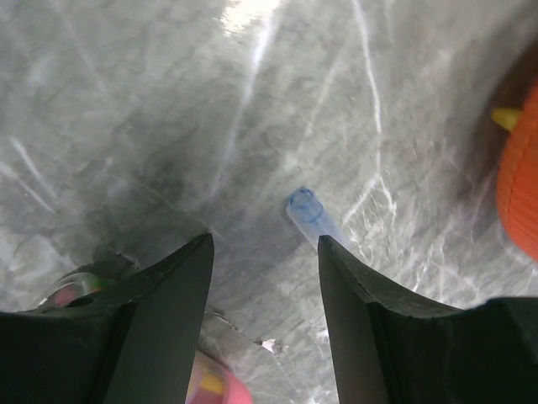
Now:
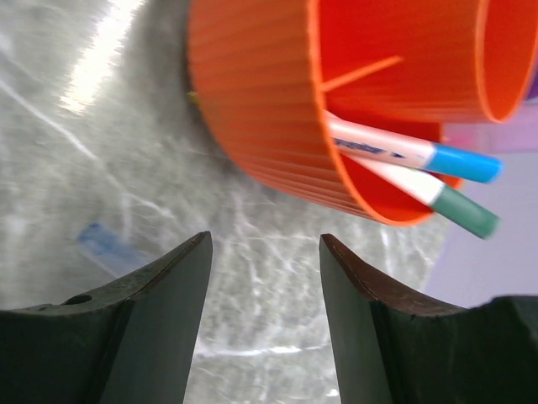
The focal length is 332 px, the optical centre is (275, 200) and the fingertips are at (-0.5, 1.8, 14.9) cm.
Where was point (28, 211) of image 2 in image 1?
[304, 155]
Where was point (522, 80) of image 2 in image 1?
out of view
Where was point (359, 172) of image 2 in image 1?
out of view
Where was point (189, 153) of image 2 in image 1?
[447, 163]
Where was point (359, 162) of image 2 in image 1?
out of view
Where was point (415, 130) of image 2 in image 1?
out of view
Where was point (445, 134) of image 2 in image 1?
out of view
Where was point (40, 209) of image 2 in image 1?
[312, 157]
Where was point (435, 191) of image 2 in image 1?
out of view
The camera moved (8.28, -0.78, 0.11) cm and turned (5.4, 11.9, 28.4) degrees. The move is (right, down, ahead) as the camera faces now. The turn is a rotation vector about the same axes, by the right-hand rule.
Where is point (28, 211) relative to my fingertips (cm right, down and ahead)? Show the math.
Match in image 1: (304, 155)
Lens distortion: small
With the camera's turn undone = (304, 155) rotated by (-5.4, -11.9, -28.4) degrees = (220, 194)
Parallax in x = 220 - 28 = 192 px
Pixels from centre = 220 - 275 = -55 px
Depth = (focal length · move right - pixels from centre · move ahead) / parallax = (332 · 8.28 - (-55) · 0.11) / 192 = (2748.96 - (-6.05)) / 192 = 2755.01 / 192 = 14.3 cm
Right of the camera ≈ -10.8 cm
Down from the camera ≈ 0.5 cm
Offset = (right, down, depth) - fingertips = (-10.8, 0.5, 14.3) - (-0.5, 1.8, 14.9) = (-10.3, -1.3, -0.6) cm
Is that point where the fingertips would close? no
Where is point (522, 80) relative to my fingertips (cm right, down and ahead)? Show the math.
Match in image 1: out of view, so can't triangulate
Depth ≈ 13.1 cm
Right of the camera ≈ 9.9 cm
Down from the camera ≈ -4.8 cm
Offset = (right, down, depth) - fingertips = (9.9, -4.8, 13.1) - (-0.5, 1.8, 14.9) = (10.4, -6.6, -1.8) cm
Is that point where the fingertips would close? no
